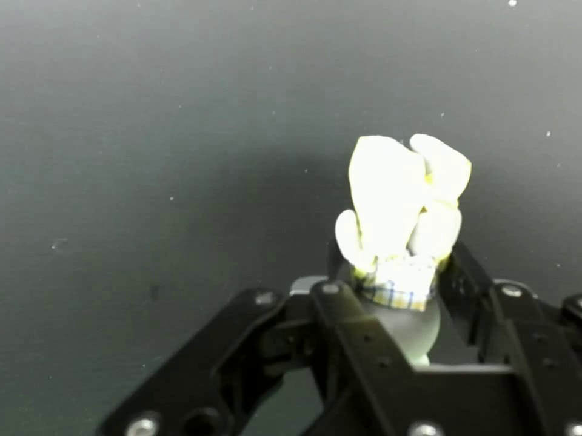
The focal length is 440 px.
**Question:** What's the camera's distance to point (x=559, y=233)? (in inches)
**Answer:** 8 in.

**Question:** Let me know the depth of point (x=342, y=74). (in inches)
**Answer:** 8 in.

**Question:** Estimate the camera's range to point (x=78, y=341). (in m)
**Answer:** 0.25 m.

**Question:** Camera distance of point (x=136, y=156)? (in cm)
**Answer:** 21 cm.

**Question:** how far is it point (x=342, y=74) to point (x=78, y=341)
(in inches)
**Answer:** 8 in.

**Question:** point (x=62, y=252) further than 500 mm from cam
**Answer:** No.

